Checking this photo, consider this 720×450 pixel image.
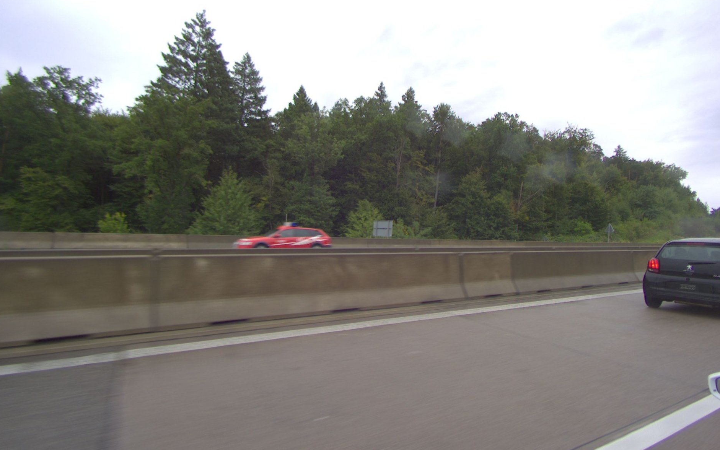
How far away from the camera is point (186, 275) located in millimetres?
5582

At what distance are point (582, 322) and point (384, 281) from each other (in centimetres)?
362

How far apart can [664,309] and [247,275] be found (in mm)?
6650

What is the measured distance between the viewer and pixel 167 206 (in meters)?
40.8

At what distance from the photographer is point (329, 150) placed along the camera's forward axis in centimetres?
4916

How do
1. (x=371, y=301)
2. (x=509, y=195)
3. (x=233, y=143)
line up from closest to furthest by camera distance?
(x=371, y=301) < (x=233, y=143) < (x=509, y=195)

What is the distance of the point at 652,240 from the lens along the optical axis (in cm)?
646

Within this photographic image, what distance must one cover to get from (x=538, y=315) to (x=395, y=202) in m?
55.4

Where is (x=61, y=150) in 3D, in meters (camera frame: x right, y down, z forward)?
(-33.95, -8.11, 43.11)

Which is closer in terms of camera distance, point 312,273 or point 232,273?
point 232,273

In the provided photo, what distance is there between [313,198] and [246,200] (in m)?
16.2

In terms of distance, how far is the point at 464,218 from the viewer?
2584 inches

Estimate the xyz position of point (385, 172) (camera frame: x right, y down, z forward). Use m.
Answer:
(4.23, -8.50, 63.59)

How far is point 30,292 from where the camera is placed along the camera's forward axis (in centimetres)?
468

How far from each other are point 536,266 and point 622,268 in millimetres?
3307

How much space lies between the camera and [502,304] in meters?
7.56

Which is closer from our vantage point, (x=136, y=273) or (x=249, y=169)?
(x=136, y=273)

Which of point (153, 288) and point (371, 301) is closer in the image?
point (153, 288)

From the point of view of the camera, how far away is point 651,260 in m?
6.28

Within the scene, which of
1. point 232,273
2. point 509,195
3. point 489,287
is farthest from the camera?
point 509,195

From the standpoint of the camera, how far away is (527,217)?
66.6 meters

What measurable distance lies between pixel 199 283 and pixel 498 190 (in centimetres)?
6899

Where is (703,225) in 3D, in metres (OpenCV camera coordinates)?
(5.25, 0.01, 5.73)
